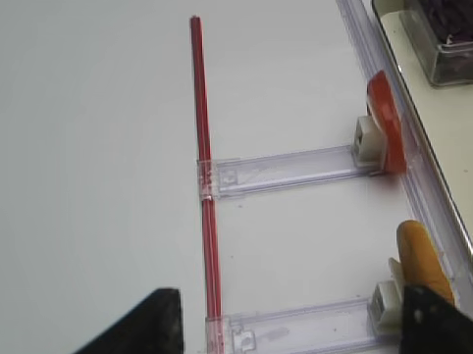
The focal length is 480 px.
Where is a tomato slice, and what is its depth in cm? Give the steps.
Position in the image: (382, 107)
Endpoints: (375, 74), (397, 172)
Apparent span = sqrt((397 - 375)^2 + (172 - 74)^2) = 100 px
Physical span: about 8.2 cm
Distance from the camera = focal length * physical span / apparent span = 480 * 8.2 / 100 = 39.4 cm
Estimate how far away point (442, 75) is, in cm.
44.3
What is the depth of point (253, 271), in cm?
35.9
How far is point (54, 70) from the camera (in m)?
0.490
